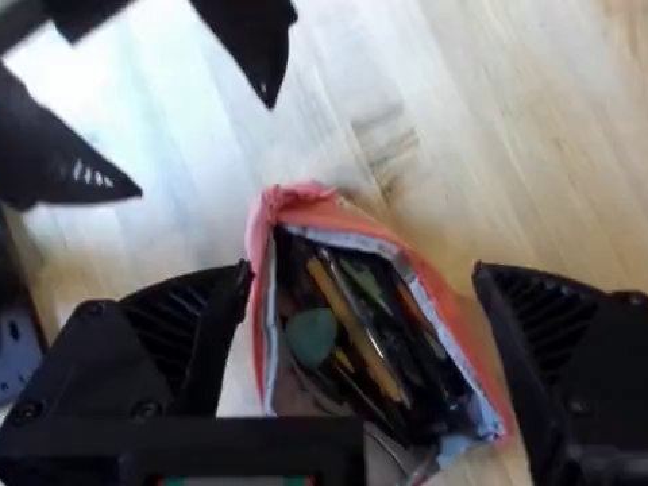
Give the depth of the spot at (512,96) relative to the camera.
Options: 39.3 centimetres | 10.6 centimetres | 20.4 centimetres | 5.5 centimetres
39.3 centimetres
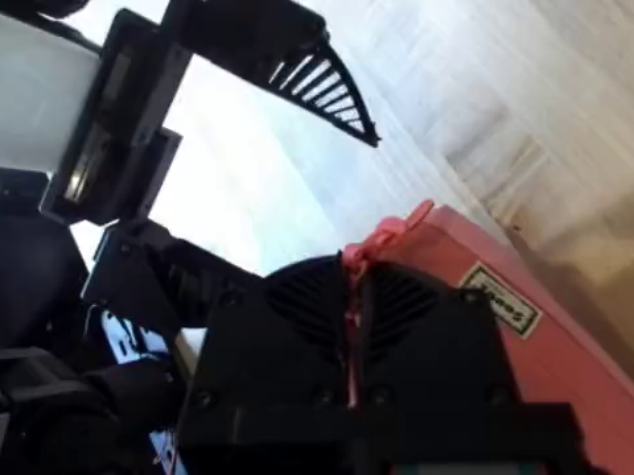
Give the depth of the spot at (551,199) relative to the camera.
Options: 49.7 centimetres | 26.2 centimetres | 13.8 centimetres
26.2 centimetres
